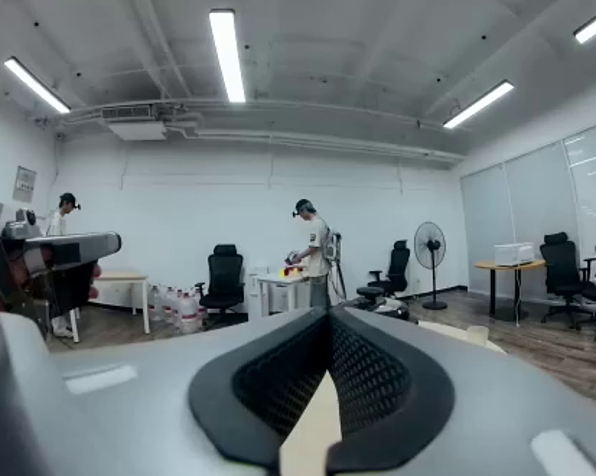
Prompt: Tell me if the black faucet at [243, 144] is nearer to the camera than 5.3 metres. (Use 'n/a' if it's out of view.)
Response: n/a

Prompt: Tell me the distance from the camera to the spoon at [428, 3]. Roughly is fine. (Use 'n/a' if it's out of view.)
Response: n/a

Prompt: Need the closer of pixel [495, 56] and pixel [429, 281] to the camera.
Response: Pixel [495, 56]

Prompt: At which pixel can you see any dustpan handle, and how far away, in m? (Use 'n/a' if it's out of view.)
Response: n/a

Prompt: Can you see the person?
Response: Yep

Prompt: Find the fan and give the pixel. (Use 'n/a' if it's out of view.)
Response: [430, 248]

